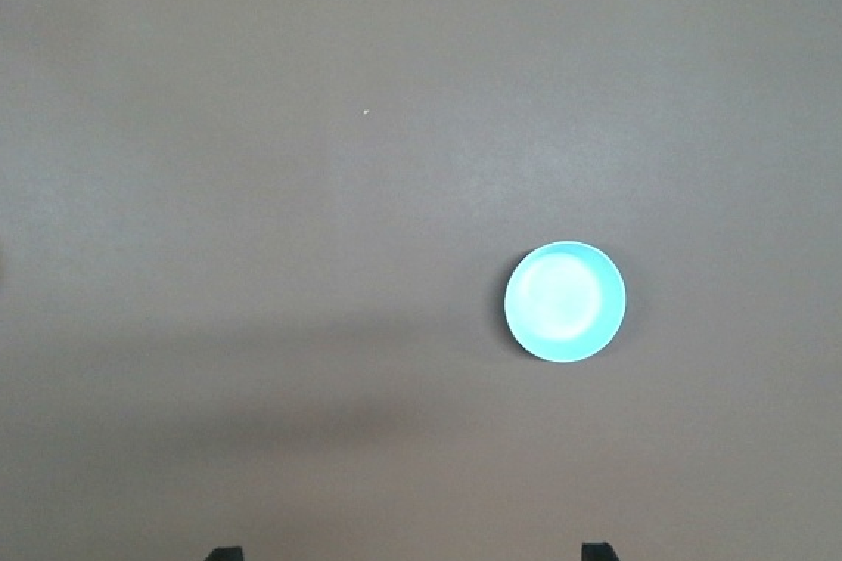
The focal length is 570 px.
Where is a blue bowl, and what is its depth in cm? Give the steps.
Pixel: (565, 300)
Endpoints: (503, 301), (625, 301)
Size in pixels = 625 - 503 = 122 px
Real size ≈ 12.1 cm
Distance from the camera = focal length × real size / size in pixels = 570 × 12.1 / 122 = 56.5 cm
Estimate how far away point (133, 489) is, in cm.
63.7
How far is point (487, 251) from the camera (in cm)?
59.3
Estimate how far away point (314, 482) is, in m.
0.64
